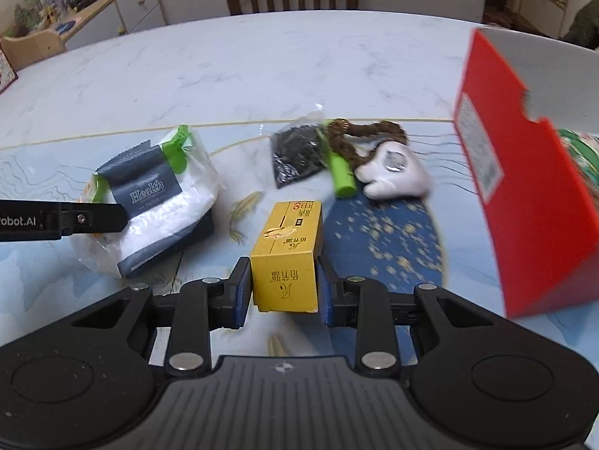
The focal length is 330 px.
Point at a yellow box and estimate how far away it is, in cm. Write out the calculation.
Position in the image: (286, 262)
Opposite edges: (250, 254), (316, 257)
Size in pixels = √((316 - 250)² + (257 - 254)²) = 66 px
True size ≈ 2.7 cm
Distance from the camera = focal length × true size / size in pixels = 330 × 2.7 / 66 = 13.5 cm
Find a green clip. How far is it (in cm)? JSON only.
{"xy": [341, 176], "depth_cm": 25.4}
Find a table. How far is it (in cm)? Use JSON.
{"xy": [242, 69], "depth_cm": 40.4}
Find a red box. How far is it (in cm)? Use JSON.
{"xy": [536, 192], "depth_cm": 15.5}
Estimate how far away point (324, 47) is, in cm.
42.0
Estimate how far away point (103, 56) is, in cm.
51.9
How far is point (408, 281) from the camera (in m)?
0.21
